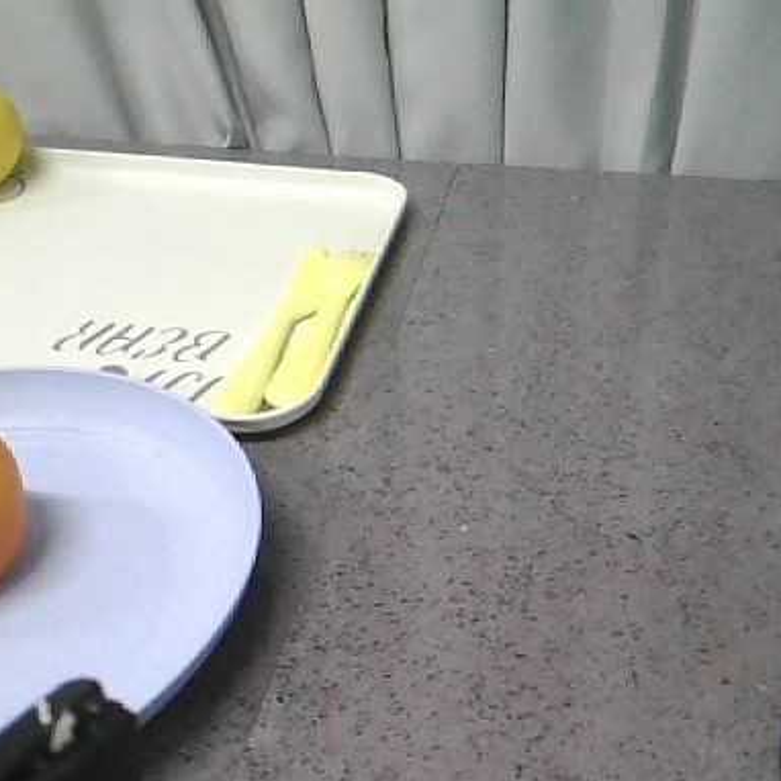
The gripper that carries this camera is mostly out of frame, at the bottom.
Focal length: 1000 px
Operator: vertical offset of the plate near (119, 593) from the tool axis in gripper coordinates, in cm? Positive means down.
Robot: 10
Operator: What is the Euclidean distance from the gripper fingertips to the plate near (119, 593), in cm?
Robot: 28
